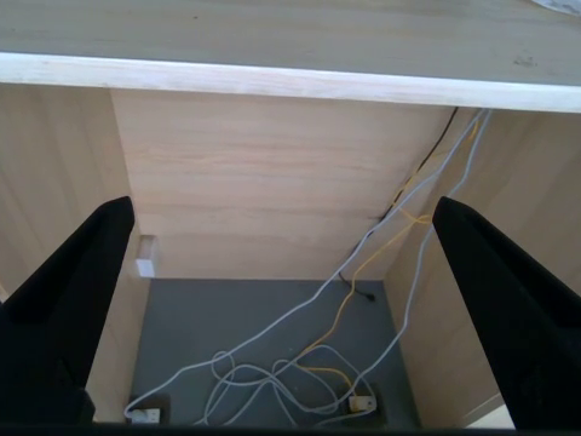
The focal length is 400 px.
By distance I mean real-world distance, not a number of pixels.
how far away is point (177, 384) from point (363, 304)
58.9 centimetres.

Point (293, 104) — depth?
83.5 centimetres.

Find the distance between point (363, 304) and the camera.
125.2 centimetres.

Quick one: point (345, 263) or point (202, 206), which is farther out from the camera?
Point (345, 263).

What's the distance from my viewpoint to point (177, 384)?
103.5 centimetres.

What's the camera's distance to point (251, 234)?
110.7 centimetres.

Quick one: depth of point (321, 393)?
107.2 centimetres.

